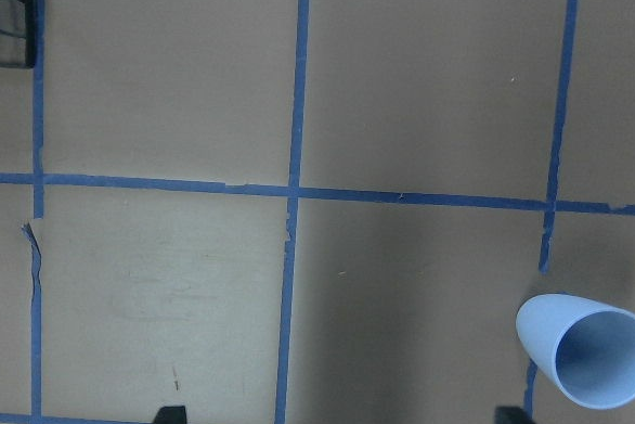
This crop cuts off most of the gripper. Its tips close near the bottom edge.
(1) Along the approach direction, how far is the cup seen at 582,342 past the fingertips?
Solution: 29.5 centimeters
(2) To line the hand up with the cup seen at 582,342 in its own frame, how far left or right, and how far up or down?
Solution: right 24.6 centimeters; down 7.1 centimeters
